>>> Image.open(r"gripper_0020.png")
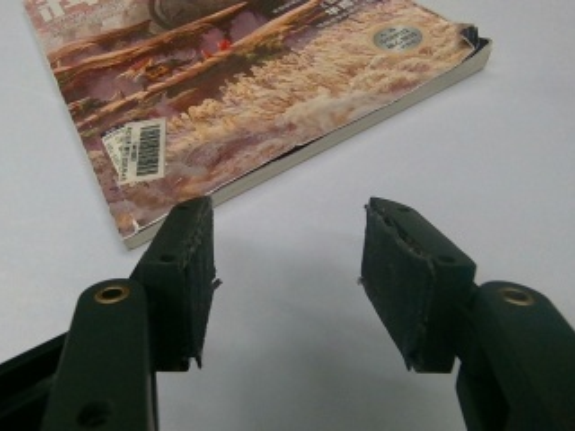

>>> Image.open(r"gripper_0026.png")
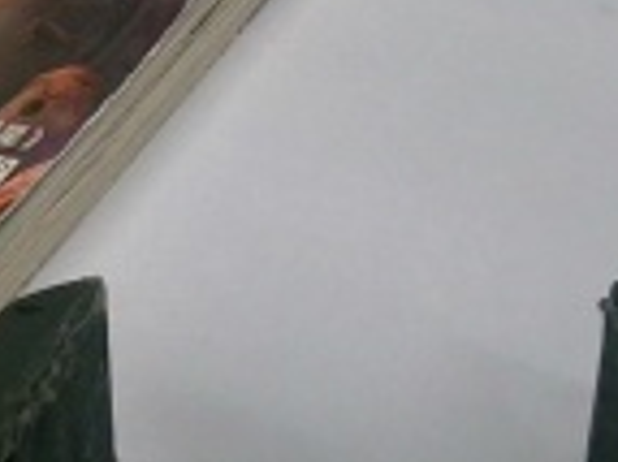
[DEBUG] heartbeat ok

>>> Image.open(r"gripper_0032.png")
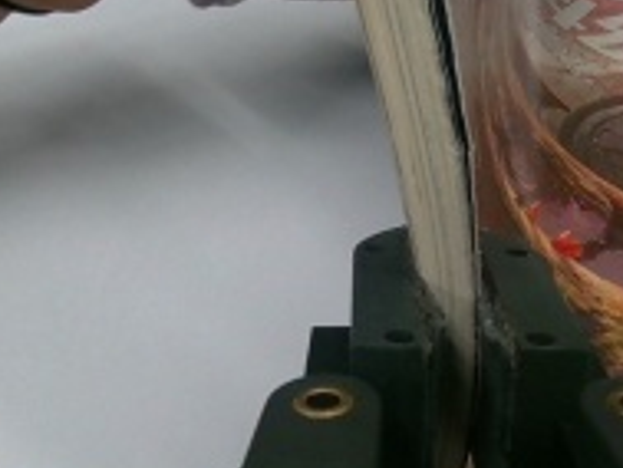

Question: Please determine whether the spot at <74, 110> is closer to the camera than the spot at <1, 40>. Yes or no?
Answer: Yes.

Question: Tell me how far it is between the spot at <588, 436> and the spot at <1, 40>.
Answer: 13.5in.

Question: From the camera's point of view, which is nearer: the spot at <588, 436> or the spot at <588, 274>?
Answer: The spot at <588, 436>.

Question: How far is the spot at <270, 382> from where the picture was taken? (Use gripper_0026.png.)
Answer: 5.5in.

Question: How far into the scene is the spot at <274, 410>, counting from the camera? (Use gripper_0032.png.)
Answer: 2.8in.

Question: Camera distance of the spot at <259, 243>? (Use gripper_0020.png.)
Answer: 5.6in.

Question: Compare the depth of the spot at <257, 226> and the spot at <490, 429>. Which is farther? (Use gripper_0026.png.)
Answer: The spot at <257, 226>.

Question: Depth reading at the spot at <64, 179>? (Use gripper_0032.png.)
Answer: 10.0in.

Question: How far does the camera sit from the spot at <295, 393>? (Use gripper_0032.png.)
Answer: 2.9in.

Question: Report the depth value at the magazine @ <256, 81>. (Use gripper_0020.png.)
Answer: 7.4in.

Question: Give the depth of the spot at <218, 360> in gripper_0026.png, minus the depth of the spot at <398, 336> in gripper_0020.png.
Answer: 2.4in.

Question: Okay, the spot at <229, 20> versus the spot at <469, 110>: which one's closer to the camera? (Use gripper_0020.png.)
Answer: The spot at <469, 110>.

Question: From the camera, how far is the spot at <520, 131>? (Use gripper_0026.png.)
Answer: 6.9in.

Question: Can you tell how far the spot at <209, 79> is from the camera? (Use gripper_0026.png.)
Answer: 7.6in.

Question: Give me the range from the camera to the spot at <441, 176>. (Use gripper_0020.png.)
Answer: 6.2in.

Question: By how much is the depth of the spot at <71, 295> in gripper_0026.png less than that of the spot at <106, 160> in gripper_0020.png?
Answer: 2.6in.

